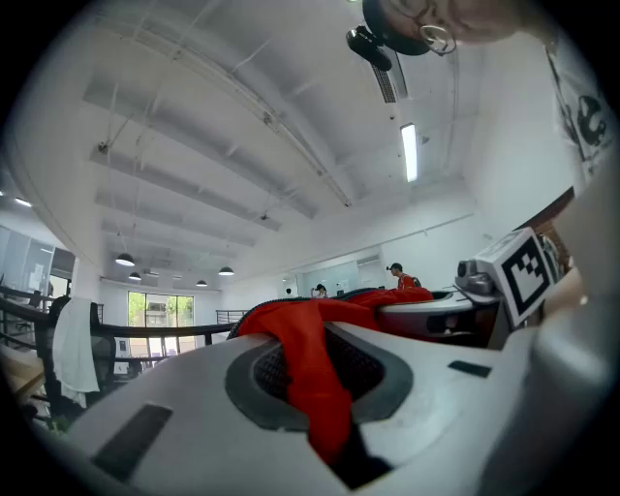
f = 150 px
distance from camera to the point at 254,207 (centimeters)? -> 408.3 centimeters
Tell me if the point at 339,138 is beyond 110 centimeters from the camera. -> yes
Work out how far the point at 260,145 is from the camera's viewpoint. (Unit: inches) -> 89.0 inches
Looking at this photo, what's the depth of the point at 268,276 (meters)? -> 5.518 meters
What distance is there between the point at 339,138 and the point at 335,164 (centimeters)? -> 54.4 centimeters
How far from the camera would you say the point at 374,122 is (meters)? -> 1.921 meters
